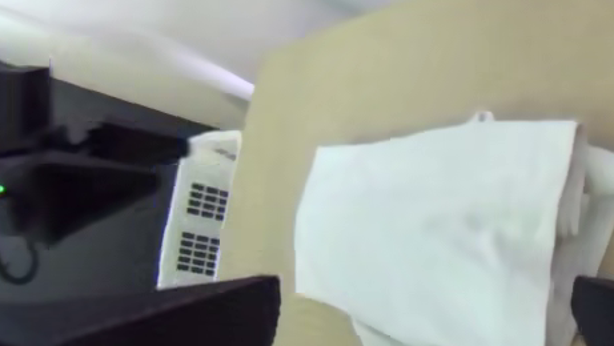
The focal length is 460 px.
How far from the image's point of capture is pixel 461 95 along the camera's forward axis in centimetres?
38.0

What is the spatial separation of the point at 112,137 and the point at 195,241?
860 millimetres

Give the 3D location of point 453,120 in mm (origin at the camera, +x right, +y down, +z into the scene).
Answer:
(127, -46, 383)

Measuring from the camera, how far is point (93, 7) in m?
0.858

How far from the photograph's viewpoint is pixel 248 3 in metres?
0.764

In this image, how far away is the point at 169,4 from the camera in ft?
2.676

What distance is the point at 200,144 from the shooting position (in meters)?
1.107

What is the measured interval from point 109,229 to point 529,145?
5.027ft

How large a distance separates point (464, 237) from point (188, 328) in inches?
9.57

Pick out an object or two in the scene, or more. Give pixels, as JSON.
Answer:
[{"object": "t-shirt", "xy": [434, 240]}]

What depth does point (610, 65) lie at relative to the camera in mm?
260

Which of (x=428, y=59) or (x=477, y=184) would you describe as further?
(x=428, y=59)

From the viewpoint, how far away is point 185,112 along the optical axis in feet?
5.253

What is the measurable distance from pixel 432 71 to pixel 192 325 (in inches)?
15.43

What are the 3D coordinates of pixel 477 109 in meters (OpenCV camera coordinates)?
(0.141, -0.054, 0.361)

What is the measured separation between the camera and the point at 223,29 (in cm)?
88.9

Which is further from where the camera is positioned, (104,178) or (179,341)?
(104,178)

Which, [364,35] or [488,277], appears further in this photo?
[364,35]
